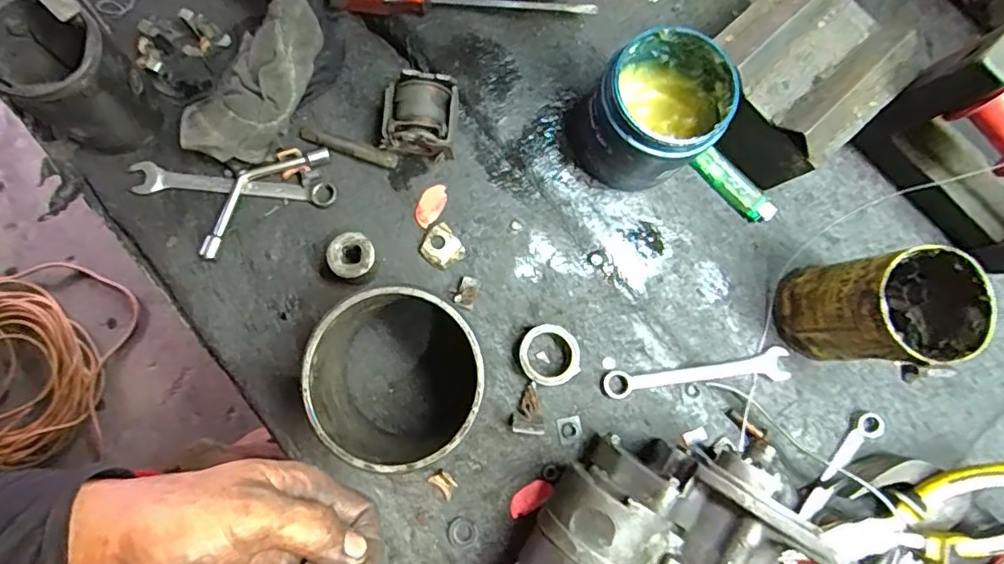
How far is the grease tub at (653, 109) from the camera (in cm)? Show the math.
Edge pixels: (711, 39), (592, 178)
Actual span across the line of sight ≈ 13.9 cm
Span in pixels = √((711 - 592)² + (178 - 39)²) = 183 px
Focal length ≈ 560 px
Depth = focal length × actual span / span in pixels = 560 × 13.9 / 183 = 42.5 cm
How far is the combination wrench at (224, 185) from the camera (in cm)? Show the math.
Edge pixels: (138, 179), (336, 192)
Actual span across the line of sight ≈ 16.3 cm
Span in pixels = √((336 - 138)² + (192 - 179)²) = 198 px
Depth = focal length × actual span / span in pixels = 560 × 16.3 / 198 = 46.1 cm
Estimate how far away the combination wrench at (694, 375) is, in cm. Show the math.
Edge pixels: (600, 384), (782, 363)
Actual span across the line of sight ≈ 14.3 cm
Span in pixels = √((782 - 600)² + (384 - 363)²) = 183 px
Depth = focal length × actual span / span in pixels = 560 × 14.3 / 183 = 43.8 cm
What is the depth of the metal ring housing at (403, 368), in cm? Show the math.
Edge pixels: (389, 286), (389, 475)
Actual span across the line of sight ≈ 12.9 cm
Span in pixels = 475 - 286 = 189 px
Depth = focal length × actual span / span in pixels = 560 × 12.9 / 189 = 38.2 cm
